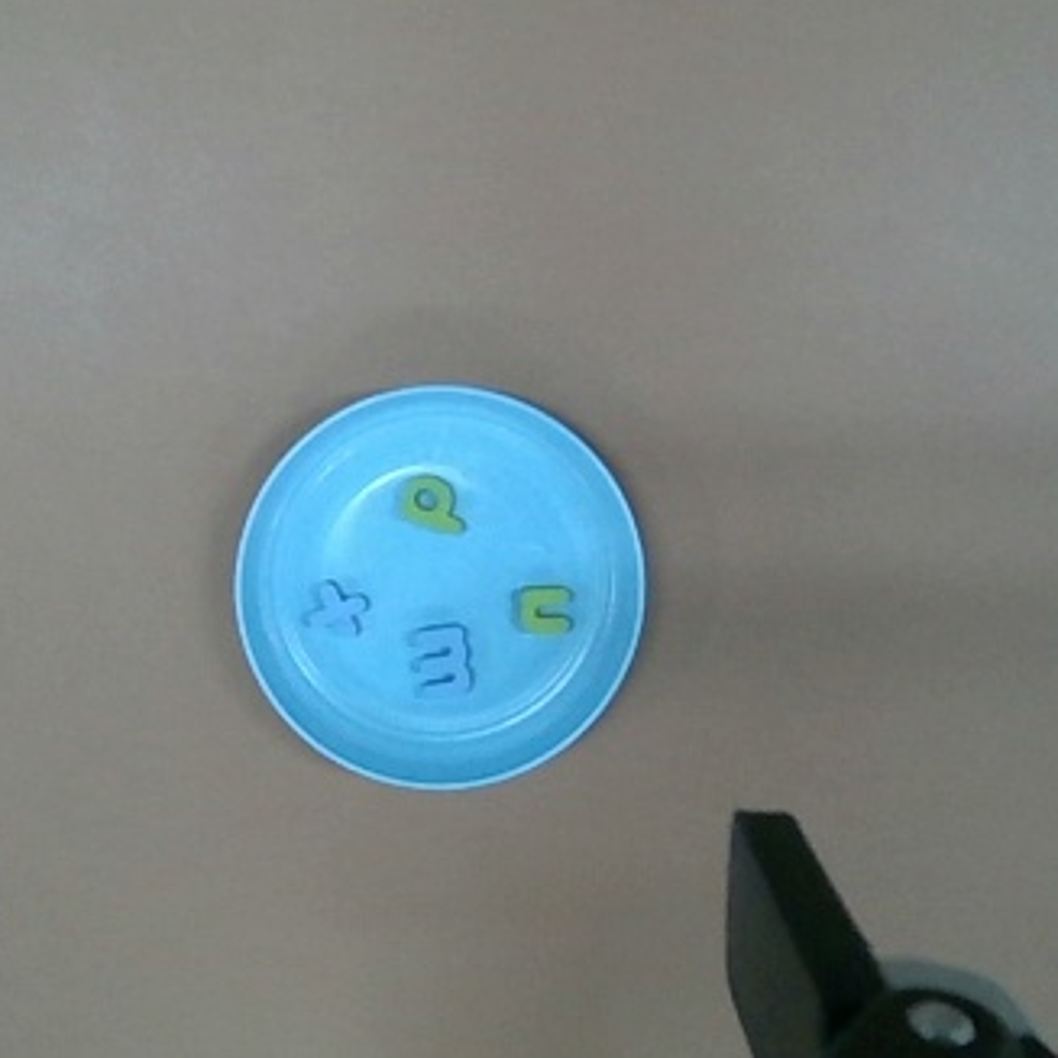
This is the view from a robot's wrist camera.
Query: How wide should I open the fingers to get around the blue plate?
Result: about 7.8 inches
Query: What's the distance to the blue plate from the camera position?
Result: about 24.9 inches
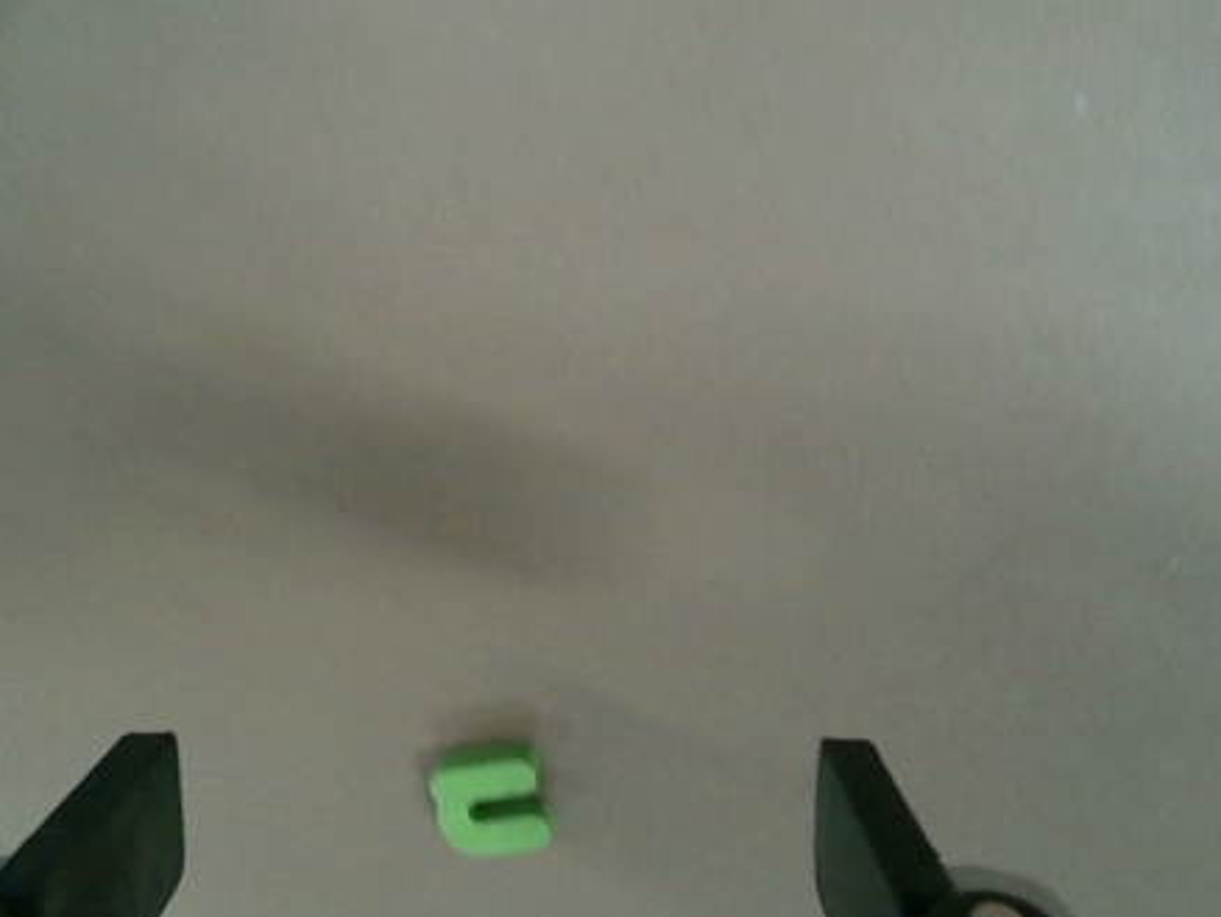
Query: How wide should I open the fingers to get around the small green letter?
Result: about 0.9 inches
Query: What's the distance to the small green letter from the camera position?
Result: about 9.3 inches
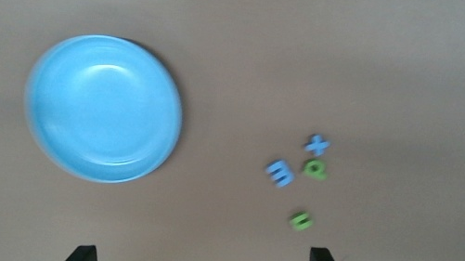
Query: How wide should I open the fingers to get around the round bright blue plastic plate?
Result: about 8.0 inches
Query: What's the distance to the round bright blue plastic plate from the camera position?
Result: about 19.4 inches
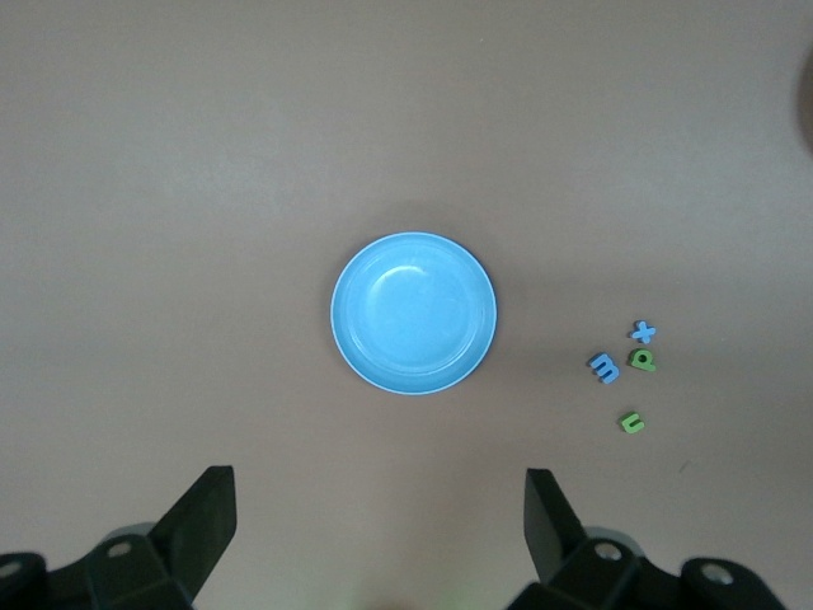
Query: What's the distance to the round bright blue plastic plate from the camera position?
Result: about 24.2 inches
